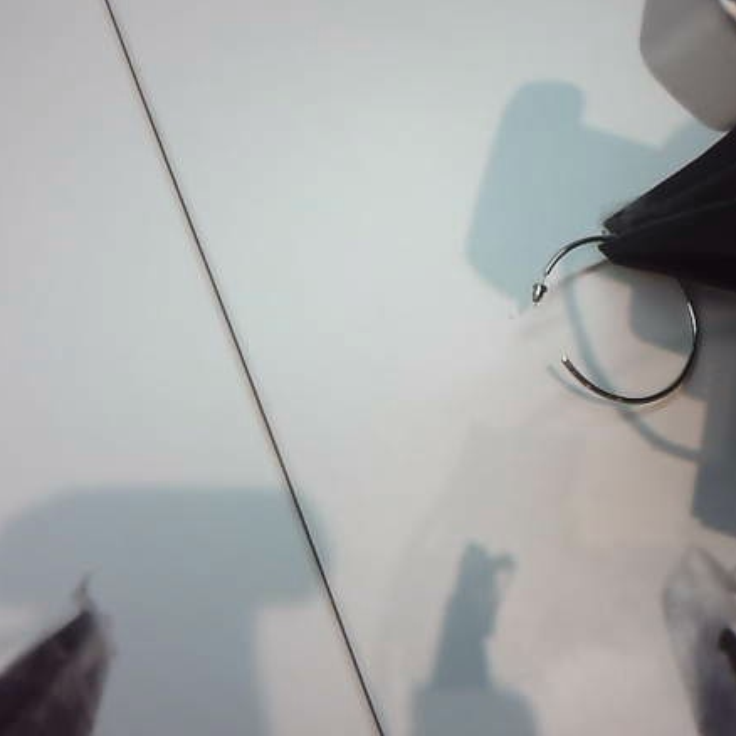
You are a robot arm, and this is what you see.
Would the gripper still be short of the hook after advancing 9cm in the direction it points?
(A) Yes (B) No
A
Do I correct left or right to get aligned with the hook?
(A) left (B) right
B
